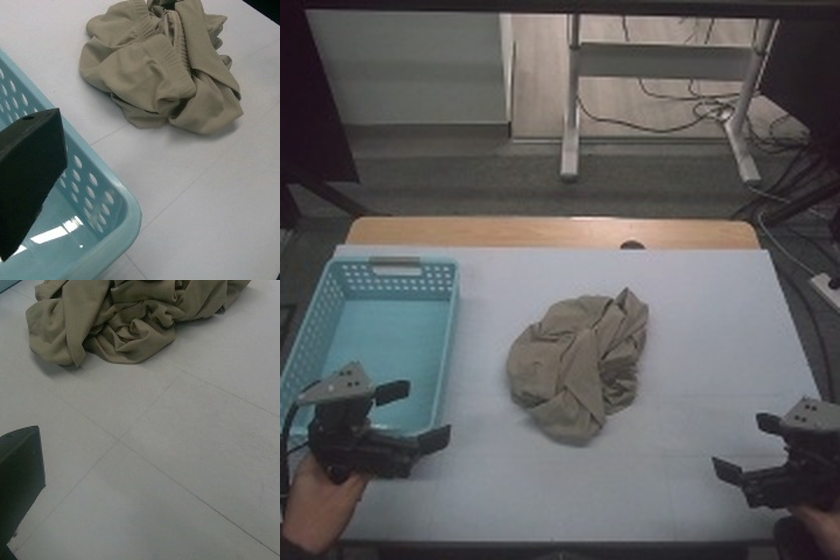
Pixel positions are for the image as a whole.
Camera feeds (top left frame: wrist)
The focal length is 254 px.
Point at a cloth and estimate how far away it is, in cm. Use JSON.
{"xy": [162, 64], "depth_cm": 26.5}
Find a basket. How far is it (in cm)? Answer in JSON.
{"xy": [104, 204], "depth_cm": 15.2}
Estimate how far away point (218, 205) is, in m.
0.241
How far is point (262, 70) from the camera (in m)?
0.420
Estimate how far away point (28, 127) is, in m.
0.072
